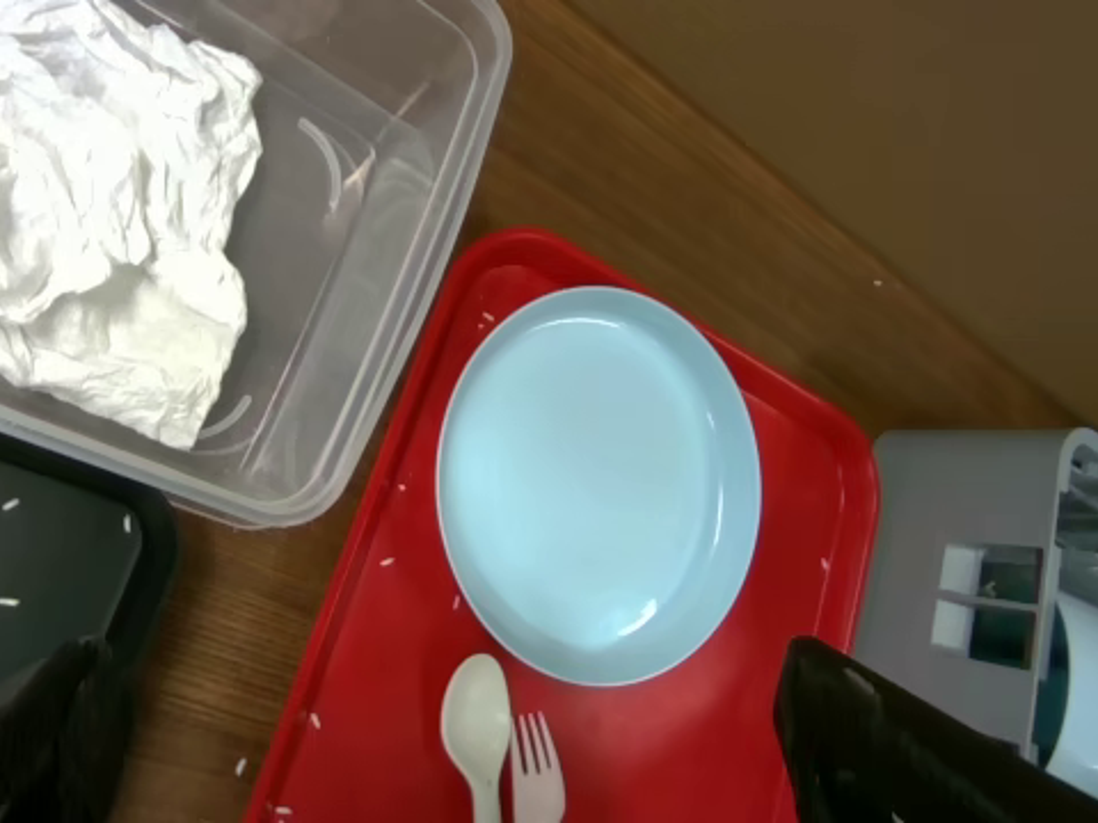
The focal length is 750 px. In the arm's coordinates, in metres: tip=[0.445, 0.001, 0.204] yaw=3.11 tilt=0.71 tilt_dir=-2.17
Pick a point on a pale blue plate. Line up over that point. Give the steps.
Pale blue plate: pixel (598, 449)
Spot straight below the gripper: (216, 562)
Error right in the picture ≈ 0.176 m
Error up in the picture ≈ 0.053 m
Picture right, in the arm's axes = (cos(yaw), sin(yaw)) = (cos(3.11), sin(3.11)) = (-1.000, 0.032)
Picture up, in the arm's axes = (-sin(yaw), cos(yaw)) = (-0.032, -1.000)
Move = error right × picture right + error up × picture up = 0.176 × (-1.000, 0.032) + 0.053 × (-0.032, -1.000) = (-0.178, -0.047) m
Goal = tip + move = (0.445, 0.001) + (-0.178, -0.047) = (0.267, -0.046) m
Length of the move = √((-0.178)² + (-0.047)²) = 0.184 m
Lined up to begin with (within 0.02 m)? 0.184 ≥ 0.02, so no
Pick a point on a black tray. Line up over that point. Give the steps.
Black tray: pixel (49, 552)
Spot straight below the gripper: (216, 562)
Error right in the picture ≈ -0.058 m
Error up in the picture ≈ 0.005 m
Picture right, in the arm's axes = (cos(yaw), sin(yaw)) = (cos(3.11), sin(3.11)) = (-1.000, 0.032)
Picture up, in the arm's axes = (-sin(yaw), cos(yaw)) = (-0.032, -1.000)
Move = error right × picture right + error up × picture up = -0.058 × (-1.000, 0.032) + 0.005 × (-0.032, -1.000) = (0.058, -0.007) m
Goal = tip + move = (0.445, 0.001) + (0.058, -0.007) = (0.503, -0.006) m
Length of the move = √(0.058² + (-0.007)²) = 0.058 m
Lined up to begin with (within 0.02 m)? 0.058 ≥ 0.02, so no
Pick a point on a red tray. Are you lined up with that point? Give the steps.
Red tray: pixel (669, 744)
Spot straight below the gripper: (216, 562)
Error right in the picture ≈ 0.221 m
Error up in the picture ≈ -0.093 m
Picture right, in the arm's axes = (cos(yaw), sin(yaw)) = (cos(3.11), sin(3.11)) = (-1.000, 0.032)
Picture up, in the arm's axes = (-sin(yaw), cos(yaw)) = (-0.032, -1.000)
Move = error right × picture right + error up × picture up = 0.221 × (-1.000, 0.032) + (-0.093) × (-0.032, -1.000) = (-0.218, 0.100) m
Goal = tip + move = (0.445, 0.001) + (-0.218, 0.100) = (0.227, 0.101) m
Length of the move = √((-0.218)² + 0.100²) = 0.240 m
Lined up (within 0.02 m)? 0.240 ≥ 0.02, so no
